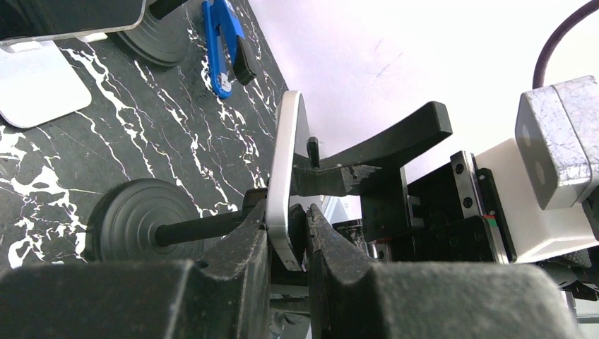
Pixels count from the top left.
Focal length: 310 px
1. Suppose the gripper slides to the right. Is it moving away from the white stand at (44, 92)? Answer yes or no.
yes
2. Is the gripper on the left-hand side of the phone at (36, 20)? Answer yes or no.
no
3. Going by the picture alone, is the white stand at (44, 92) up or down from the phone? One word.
down
